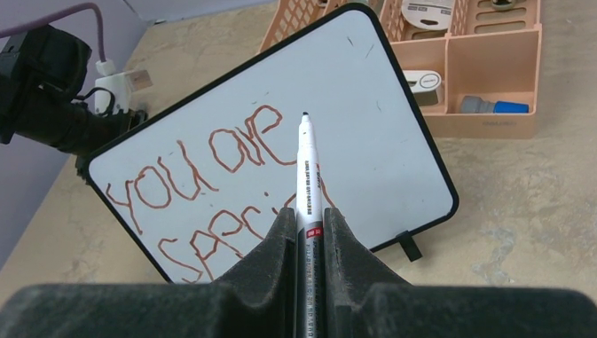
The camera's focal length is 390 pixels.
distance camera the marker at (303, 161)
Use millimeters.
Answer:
Around 166 millimeters.
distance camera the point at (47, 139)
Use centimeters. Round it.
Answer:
I'd estimate 44 centimeters.
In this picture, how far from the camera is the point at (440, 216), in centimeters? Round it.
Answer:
Close to 35 centimeters.
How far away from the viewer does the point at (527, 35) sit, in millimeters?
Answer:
Somewhere near 347 millimeters.
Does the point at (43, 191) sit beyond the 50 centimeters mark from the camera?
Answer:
yes
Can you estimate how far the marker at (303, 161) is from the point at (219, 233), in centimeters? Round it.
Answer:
The distance is about 23 centimeters.
